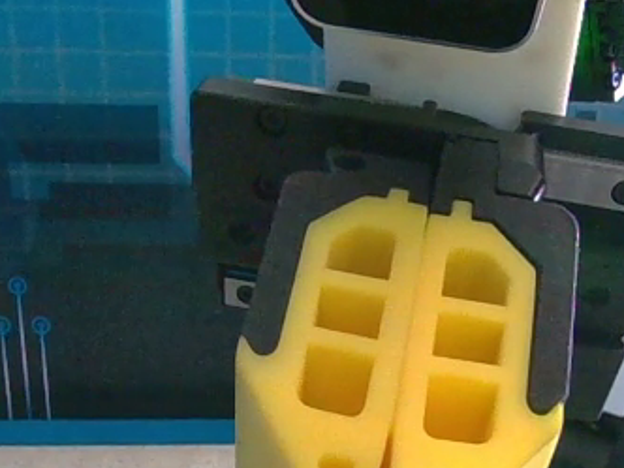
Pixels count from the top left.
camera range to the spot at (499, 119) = 16cm.
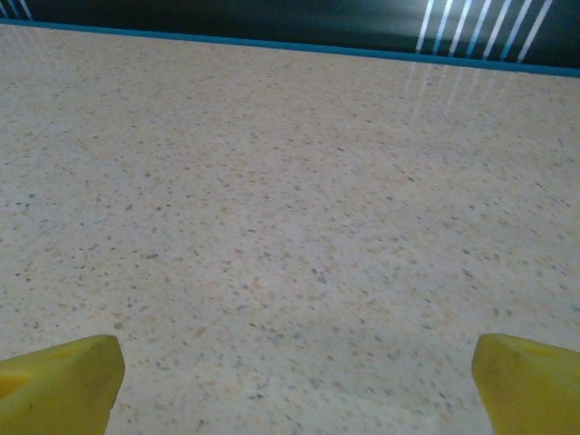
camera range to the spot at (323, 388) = 16cm.
